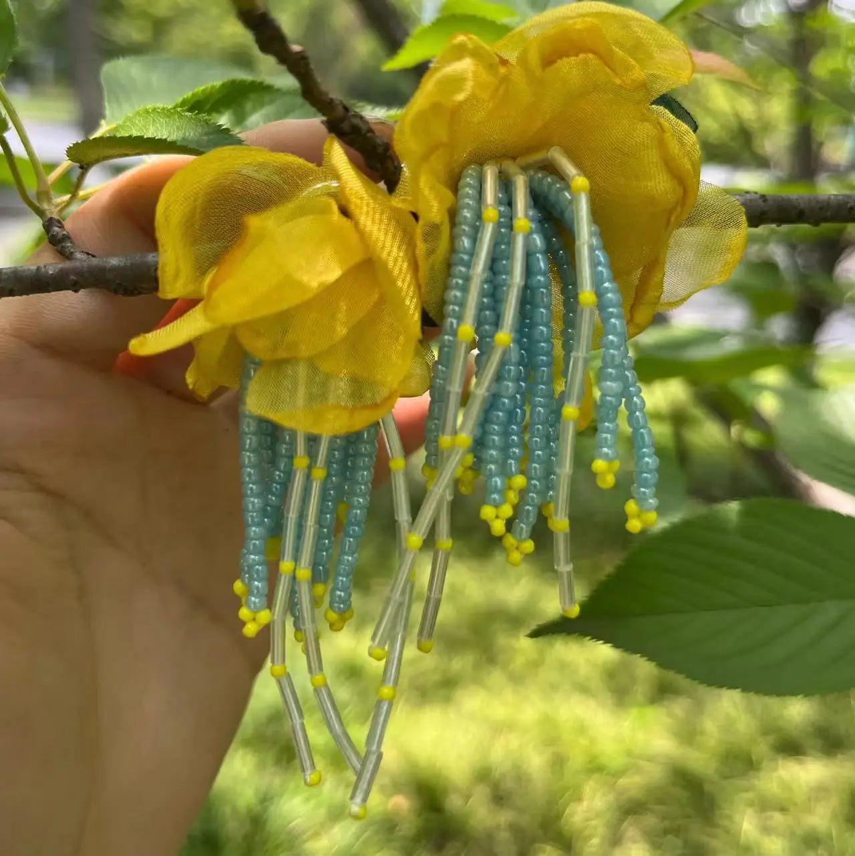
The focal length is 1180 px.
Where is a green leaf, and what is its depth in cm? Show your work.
Position in the image: (707, 354)
Opposite edges: (636, 355), (806, 352)
Size in the image = sqrt((806 - 636)**2 + (355 - 352)**2) = 170 px
Actual size ~ 4.6 cm
Depth = focal length * actual size / size in the image = 1180 * 4.6 / 170 = 31.9 cm
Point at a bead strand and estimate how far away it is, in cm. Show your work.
Position in the image: (451, 307)
Opposite edges: (428, 479), (475, 166)
Size in the image = sqrt((475 - 428)**2 + (479 - 166)**2) = 317 px
Actual size ~ 5.0 cm
Depth = focal length * actual size / size in the image = 1180 * 5.0 / 317 = 18.6 cm
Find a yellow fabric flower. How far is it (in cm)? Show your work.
Position in the image: (292, 287)
Opposite edges: (190, 163), (393, 405)
Size in the image = sqrt((393 - 190)**2 + (405 - 163)**2) = 316 px
Actual size ~ 5.0 cm
Depth = focal length * actual size / size in the image = 1180 * 5.0 / 316 = 18.7 cm
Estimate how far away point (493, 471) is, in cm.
18.7
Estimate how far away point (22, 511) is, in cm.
24.8
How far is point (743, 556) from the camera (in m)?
0.220
